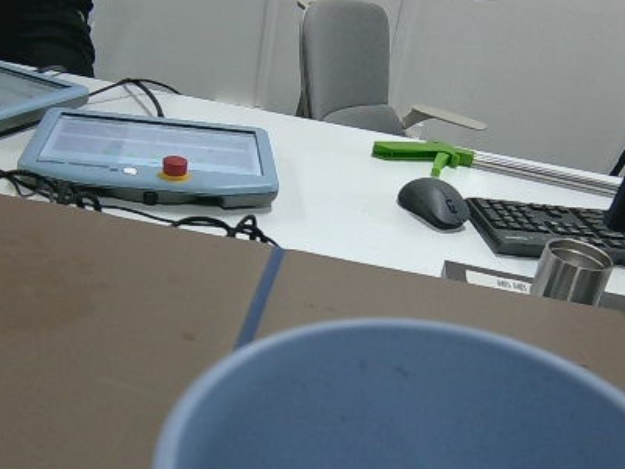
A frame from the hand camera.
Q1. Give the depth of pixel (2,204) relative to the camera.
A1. about 0.555 m

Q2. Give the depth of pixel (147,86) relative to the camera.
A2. about 1.196 m

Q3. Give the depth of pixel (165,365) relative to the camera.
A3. about 0.411 m

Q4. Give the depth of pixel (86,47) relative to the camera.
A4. about 1.553 m

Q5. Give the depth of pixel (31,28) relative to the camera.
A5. about 1.502 m

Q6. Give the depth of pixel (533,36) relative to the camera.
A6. about 2.311 m

